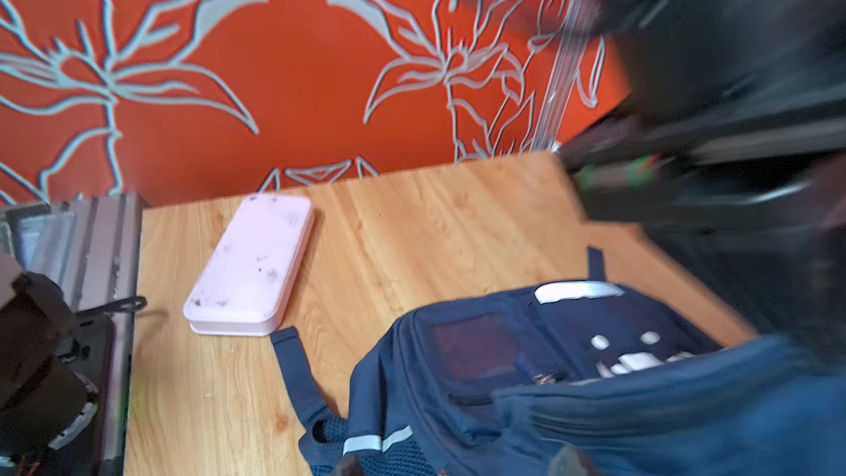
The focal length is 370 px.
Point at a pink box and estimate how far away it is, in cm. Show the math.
Position in the image: (241, 291)
Edges: (214, 252), (295, 279)
Span in the image = sqrt((295 - 214)^2 + (279 - 252)^2) = 85 px
True span ≈ 9.8 cm
Distance = focal length * true span / span in the image = 370 * 9.8 / 85 = 42.7 cm
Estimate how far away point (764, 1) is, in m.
0.073
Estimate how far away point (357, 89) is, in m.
0.579
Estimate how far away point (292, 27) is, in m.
0.488
